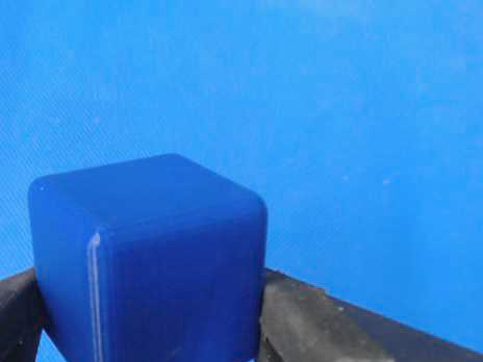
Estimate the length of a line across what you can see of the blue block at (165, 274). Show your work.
True size ≈ 4.7 cm
Endpoints: (44, 297), (263, 257)
Size in the image = √((263 − 44)² + (297 − 257)²) = 223 px
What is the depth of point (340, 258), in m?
0.229
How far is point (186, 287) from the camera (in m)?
0.126
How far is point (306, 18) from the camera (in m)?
0.256
